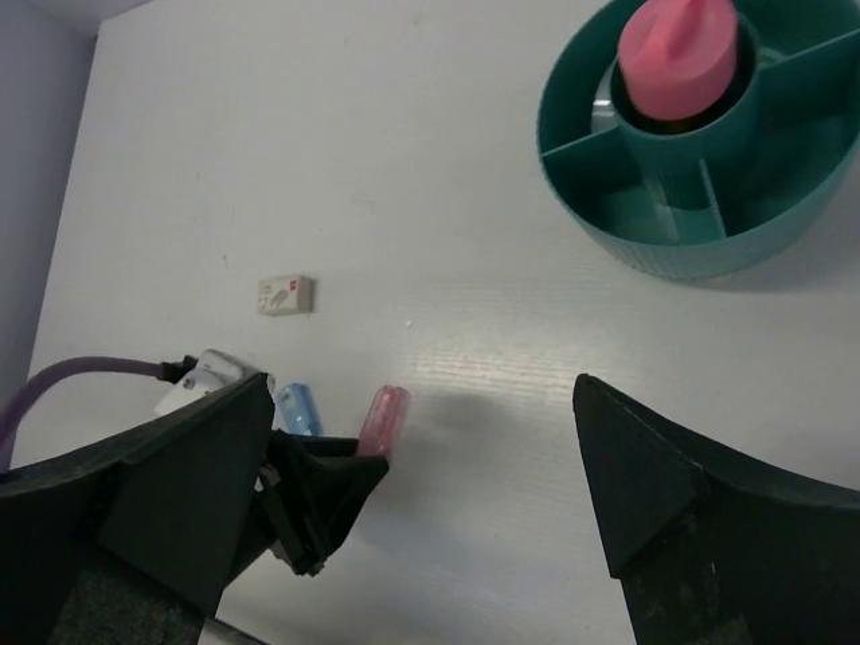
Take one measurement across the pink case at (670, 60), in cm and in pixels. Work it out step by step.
Physical span ≈ 4.4 cm
Edges: (618, 60), (737, 60)
Span in the image = 737 - 618 = 119 px
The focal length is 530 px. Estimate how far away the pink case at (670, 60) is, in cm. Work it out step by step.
Depth = focal length × physical span / span in the image = 530 × 4.4 / 119 = 19.6 cm
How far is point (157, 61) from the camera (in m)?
0.678
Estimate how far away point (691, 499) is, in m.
0.079
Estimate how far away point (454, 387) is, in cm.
38.9
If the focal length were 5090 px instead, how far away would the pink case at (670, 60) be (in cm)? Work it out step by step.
Depth = focal length × physical span / span in the image = 5090 × 4.4 / 119 = 188.2 cm
